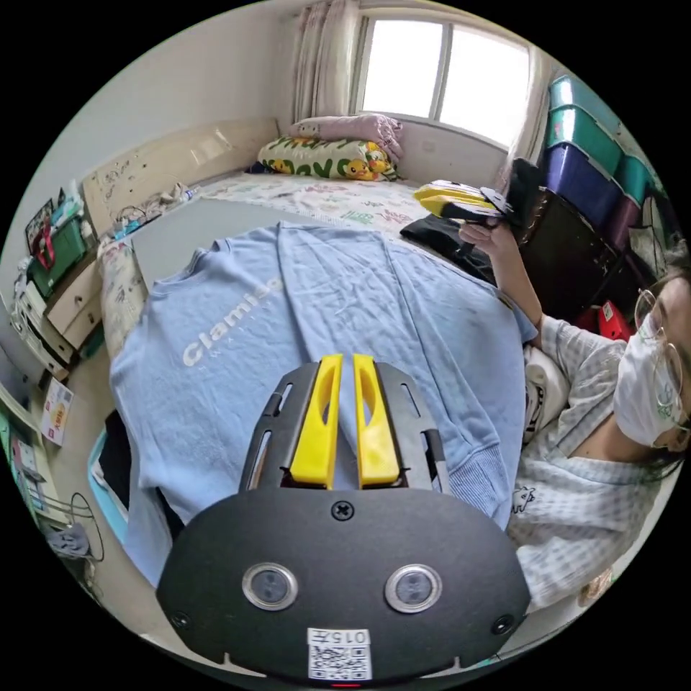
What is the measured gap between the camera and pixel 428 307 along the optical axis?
1.341 ft

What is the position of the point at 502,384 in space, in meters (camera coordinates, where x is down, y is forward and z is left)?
(0.063, 0.314, -0.293)

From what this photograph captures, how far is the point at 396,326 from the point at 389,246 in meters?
0.314

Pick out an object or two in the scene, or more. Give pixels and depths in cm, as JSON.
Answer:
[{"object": "grey bed board", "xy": [196, 229], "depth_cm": 64.1}, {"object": "ribbed cuff", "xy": [479, 479], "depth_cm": 20.5}]

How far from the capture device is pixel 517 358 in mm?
360

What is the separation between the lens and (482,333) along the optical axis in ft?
1.243

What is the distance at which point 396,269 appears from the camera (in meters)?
0.459

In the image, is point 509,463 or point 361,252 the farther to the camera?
point 361,252

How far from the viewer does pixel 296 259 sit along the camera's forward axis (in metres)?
0.468

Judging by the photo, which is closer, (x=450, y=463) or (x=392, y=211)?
(x=450, y=463)

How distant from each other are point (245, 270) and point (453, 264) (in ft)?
2.006

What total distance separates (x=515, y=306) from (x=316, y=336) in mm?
558

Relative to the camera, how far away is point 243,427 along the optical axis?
245 millimetres

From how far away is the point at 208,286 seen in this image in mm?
404

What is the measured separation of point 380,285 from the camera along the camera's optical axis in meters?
0.426

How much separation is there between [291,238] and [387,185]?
4.583ft

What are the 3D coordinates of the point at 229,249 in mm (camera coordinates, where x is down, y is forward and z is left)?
(-305, 497, 354)
